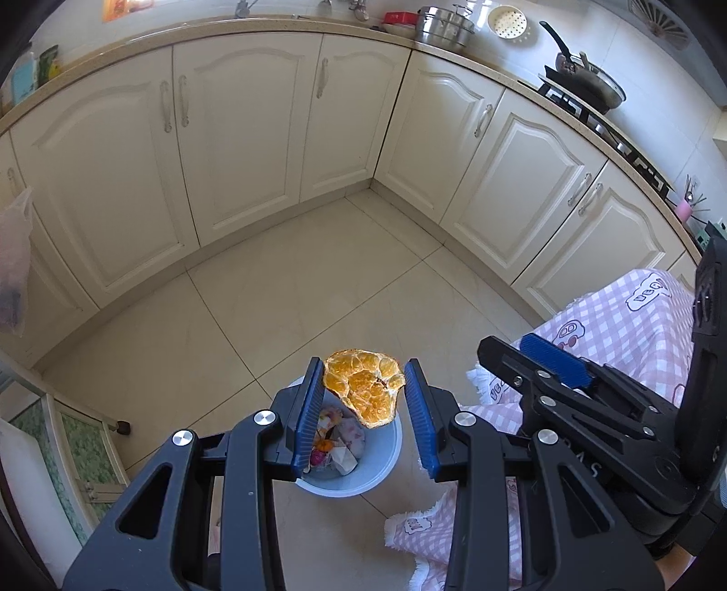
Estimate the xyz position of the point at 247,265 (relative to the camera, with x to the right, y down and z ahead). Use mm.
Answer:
(-407, -108, 927)

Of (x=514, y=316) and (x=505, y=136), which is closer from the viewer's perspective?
(x=505, y=136)

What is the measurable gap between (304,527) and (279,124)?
1.12m

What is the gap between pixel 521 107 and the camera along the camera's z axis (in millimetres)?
645

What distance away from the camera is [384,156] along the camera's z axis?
1171 millimetres

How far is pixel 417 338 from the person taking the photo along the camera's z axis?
910 mm

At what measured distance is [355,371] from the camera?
11.5 cm

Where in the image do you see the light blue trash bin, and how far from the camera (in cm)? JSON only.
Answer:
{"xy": [376, 477], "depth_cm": 42.5}

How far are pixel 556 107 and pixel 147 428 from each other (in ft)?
5.00

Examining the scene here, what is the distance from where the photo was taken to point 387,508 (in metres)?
0.58

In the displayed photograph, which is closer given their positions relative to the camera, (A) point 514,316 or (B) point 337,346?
(B) point 337,346

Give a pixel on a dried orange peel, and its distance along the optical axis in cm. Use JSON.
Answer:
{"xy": [365, 387], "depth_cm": 11.1}

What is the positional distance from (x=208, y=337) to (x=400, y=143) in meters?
1.05

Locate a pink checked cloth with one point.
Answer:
[636,328]

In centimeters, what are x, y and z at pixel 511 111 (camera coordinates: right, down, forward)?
(48.6, -60.5, 68.0)

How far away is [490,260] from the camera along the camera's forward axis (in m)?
1.07

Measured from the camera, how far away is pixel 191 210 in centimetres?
70.4

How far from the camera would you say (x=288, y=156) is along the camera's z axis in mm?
834

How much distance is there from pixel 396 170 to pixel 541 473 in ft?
4.20
